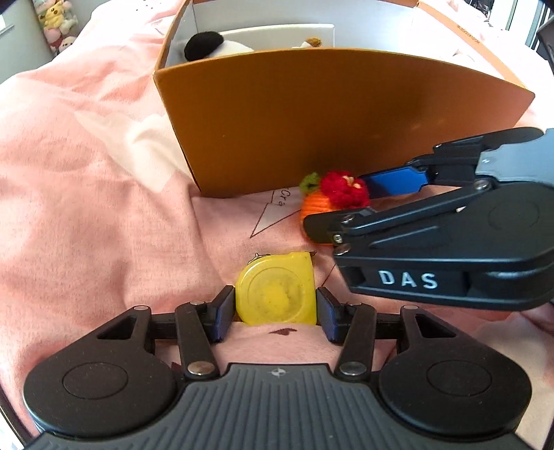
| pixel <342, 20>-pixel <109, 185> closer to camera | pixel <109, 185> |
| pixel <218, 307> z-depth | 10.5 centimeters |
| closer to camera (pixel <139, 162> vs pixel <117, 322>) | pixel <117, 322> |
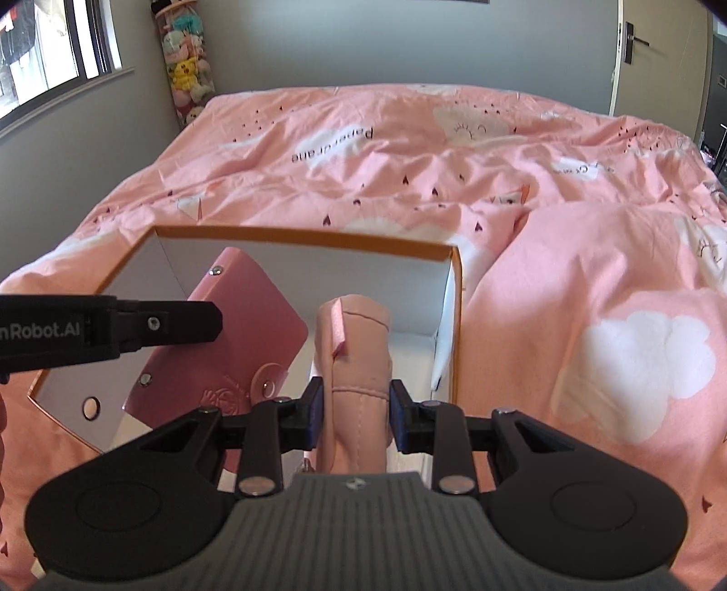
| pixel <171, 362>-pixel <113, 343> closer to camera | pixel <113, 343> |
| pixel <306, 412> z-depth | 10.0 centimeters |
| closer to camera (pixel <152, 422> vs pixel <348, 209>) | pixel <152, 422> |
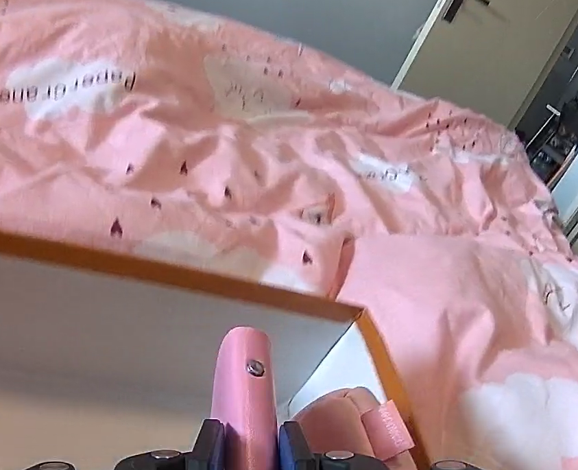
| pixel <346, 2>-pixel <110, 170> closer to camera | pixel <110, 170> |
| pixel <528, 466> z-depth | 34.5 centimeters |
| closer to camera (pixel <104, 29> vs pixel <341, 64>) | pixel <104, 29> |
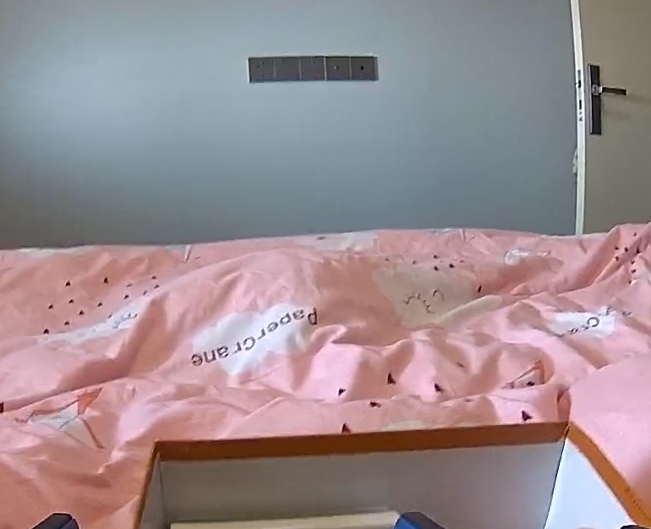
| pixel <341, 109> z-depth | 221.1 centimeters |
